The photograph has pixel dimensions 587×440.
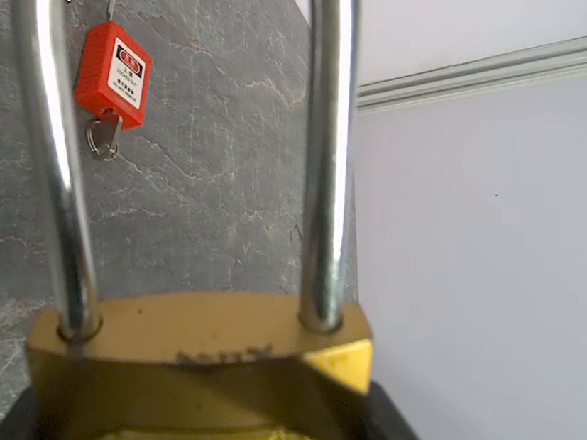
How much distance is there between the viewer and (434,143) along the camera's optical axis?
81.8 centimetres

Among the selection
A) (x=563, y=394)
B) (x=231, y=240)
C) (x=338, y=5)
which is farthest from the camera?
(x=563, y=394)

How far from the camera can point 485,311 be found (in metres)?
0.744

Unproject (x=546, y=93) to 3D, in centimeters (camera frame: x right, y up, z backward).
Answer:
(36.2, 18.2, -78.2)

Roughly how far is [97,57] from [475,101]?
2.295 ft

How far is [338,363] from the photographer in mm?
89

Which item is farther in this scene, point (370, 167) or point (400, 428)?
point (370, 167)

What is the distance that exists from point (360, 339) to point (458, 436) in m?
0.696

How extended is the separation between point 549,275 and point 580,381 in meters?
0.119

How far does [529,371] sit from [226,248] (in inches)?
19.52

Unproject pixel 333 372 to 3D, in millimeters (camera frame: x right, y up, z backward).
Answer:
(6, -23, -88)

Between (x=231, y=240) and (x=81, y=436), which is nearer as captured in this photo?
(x=81, y=436)

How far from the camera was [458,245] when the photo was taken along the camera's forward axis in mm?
774

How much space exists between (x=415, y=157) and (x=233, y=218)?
49.6 cm

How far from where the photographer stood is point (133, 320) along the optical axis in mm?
85

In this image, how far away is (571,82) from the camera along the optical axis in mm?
774

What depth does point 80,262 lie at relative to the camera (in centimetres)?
7.8

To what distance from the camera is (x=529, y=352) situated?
28.35 inches

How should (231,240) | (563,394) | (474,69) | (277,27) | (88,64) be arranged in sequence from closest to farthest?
(88,64), (231,240), (277,27), (563,394), (474,69)

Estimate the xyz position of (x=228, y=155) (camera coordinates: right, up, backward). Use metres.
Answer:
(-0.056, 0.051, -0.401)

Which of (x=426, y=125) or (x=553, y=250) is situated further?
(x=426, y=125)

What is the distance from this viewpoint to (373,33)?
2.396 ft

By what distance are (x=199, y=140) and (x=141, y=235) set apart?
99mm
